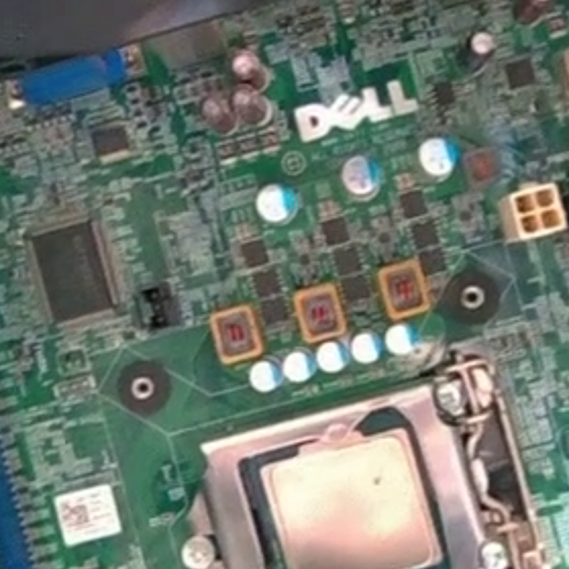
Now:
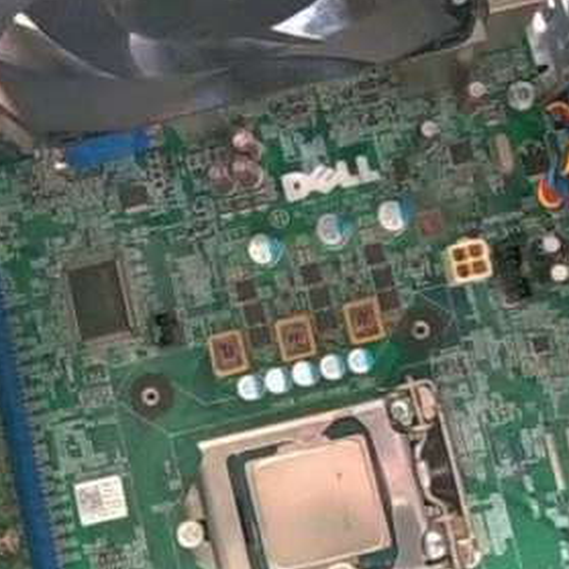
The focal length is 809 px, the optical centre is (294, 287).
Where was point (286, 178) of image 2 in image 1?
[300, 112]
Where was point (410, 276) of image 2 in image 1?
[459, 231]
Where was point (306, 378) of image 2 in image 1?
[334, 362]
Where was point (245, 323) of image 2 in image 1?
[256, 294]
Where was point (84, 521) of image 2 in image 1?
[69, 540]
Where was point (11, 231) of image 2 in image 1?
out of view
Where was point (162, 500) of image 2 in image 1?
[161, 512]
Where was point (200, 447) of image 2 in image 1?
[205, 450]
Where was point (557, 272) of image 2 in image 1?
out of view
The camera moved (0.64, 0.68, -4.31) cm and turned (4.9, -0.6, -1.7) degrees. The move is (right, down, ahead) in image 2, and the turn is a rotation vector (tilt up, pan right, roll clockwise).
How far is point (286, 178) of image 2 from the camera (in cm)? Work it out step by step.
In image 1: (300, 112)
Lens distortion: small
Without the rotation = (300, 112) rotated by (-4.9, 0.6, 1.7) degrees = (312, 184)
Disparity in x = 312 − 286 = 26 px
Pixels from centre = 312 − 294 = 18 px
Depth = (focal length × move right − pixels from centre × move ahead) ÷ disparity = (809 × 0.64 − 18 × (-4.31)) ÷ 26 = (517.76 − (-77.58)) ÷ 26 = 595.34 ÷ 26 = 22.9 cm
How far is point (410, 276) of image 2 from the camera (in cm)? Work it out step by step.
In image 1: (459, 231)
Lens distortion: small
Without the rotation = (459, 231) rotated by (-4.9, 0.6, 1.7) degrees = (468, 305)
Disparity in x = 468 − 410 = 58 px
Pixels from centre = 468 − 294 = 174 px
Depth = (focal length × move right − pixels from centre × move ahead) ÷ disparity = (809 × 0.64 − 174 × (-4.31)) ÷ 58 = (517.76 − (-749.94)) ÷ 58 = 1267.7 ÷ 58 = 21.9 cm
